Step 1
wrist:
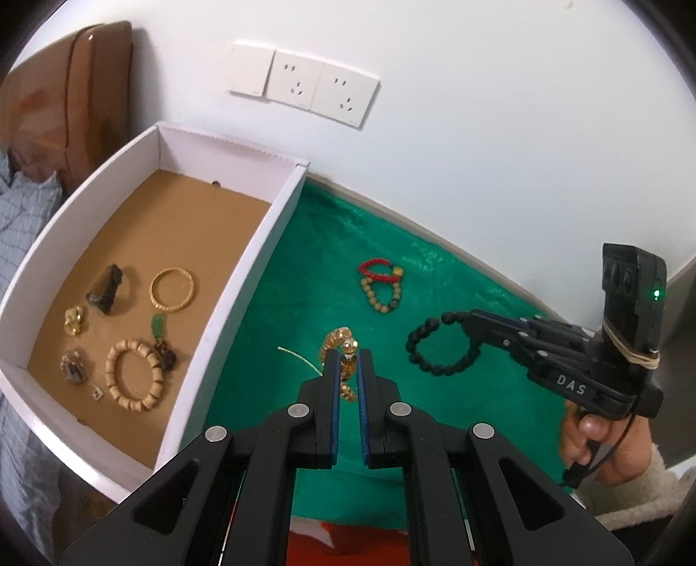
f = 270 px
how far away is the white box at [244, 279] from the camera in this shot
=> 0.254 m
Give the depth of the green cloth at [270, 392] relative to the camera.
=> 0.299 m
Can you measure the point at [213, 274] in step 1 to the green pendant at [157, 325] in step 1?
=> 0.108 m
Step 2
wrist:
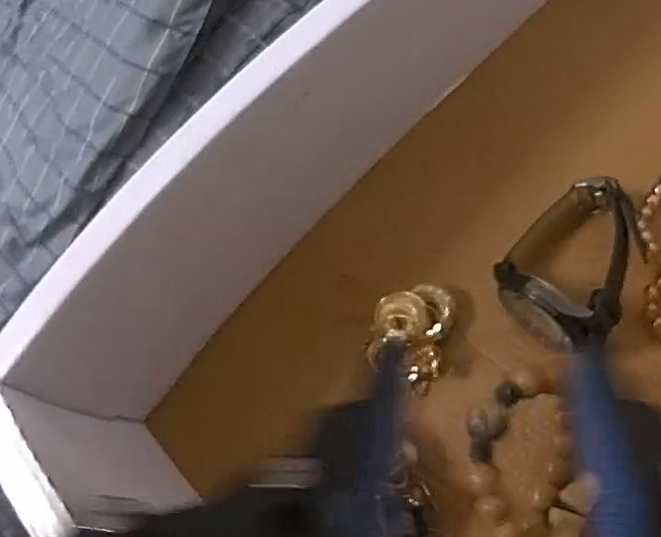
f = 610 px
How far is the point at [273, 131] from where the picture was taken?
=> 0.219 m
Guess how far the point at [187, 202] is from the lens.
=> 0.211 m
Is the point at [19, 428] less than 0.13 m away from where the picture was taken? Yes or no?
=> no
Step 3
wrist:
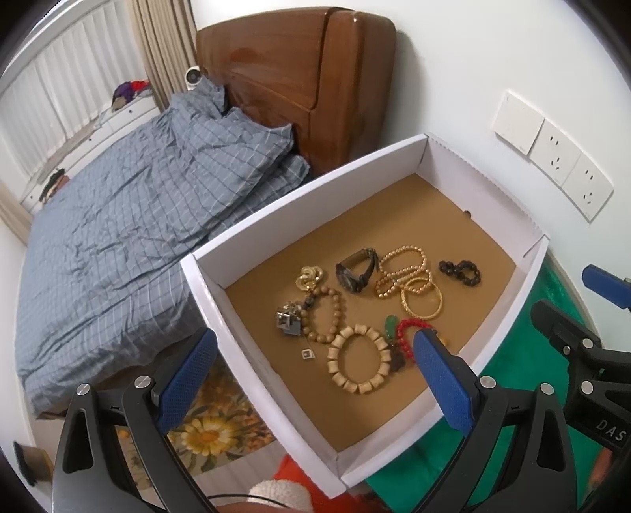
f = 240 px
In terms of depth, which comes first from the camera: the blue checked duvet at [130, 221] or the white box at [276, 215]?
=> the white box
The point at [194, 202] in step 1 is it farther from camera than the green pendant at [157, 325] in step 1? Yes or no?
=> yes
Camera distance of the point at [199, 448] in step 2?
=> 0.263 m
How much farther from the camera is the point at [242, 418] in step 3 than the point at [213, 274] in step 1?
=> 0.551 m
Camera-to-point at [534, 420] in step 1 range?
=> 0.419 m
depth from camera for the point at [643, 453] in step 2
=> 0.076 m
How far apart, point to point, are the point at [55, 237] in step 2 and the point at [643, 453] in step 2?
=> 0.722 m
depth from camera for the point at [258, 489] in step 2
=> 0.084 m
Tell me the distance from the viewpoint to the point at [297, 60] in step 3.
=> 0.483 m
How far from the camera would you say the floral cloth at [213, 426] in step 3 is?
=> 0.864 m
